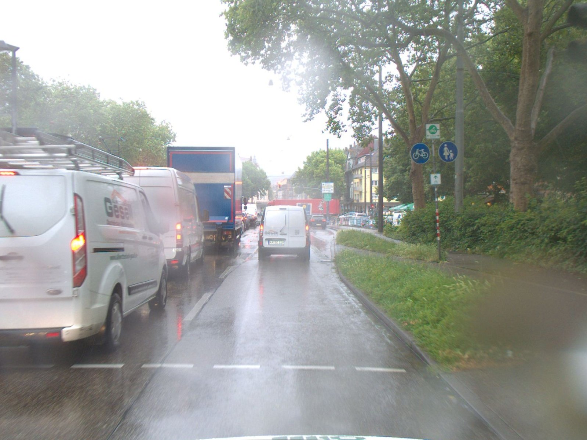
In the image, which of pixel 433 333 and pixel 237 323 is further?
pixel 237 323

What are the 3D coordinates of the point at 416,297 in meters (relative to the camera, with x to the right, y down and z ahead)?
(1.88, 1.13, 9.09)

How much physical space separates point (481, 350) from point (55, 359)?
4288 mm

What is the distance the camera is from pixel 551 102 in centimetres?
3004

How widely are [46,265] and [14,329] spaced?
656 millimetres

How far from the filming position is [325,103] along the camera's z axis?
34939mm

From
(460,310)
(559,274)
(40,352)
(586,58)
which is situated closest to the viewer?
(586,58)

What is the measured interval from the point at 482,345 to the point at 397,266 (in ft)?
19.4

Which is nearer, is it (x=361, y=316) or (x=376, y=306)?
(x=361, y=316)

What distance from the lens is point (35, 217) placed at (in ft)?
18.8

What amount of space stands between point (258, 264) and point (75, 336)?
16502 millimetres

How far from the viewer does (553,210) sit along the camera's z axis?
17731 millimetres

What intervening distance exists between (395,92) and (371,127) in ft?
10.3

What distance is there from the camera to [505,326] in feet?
21.5

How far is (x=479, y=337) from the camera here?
6407 mm

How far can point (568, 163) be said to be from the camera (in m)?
37.5

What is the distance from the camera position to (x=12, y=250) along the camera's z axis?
5658 millimetres

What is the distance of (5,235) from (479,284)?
6252mm

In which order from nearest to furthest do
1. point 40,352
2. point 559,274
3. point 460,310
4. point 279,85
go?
1. point 40,352
2. point 460,310
3. point 559,274
4. point 279,85

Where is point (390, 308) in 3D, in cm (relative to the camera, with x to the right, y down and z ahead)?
(149, 129, 915)

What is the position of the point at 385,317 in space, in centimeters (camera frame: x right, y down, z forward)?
(138, 139, 889)

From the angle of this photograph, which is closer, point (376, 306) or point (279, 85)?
point (376, 306)

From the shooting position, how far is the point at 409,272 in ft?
37.9
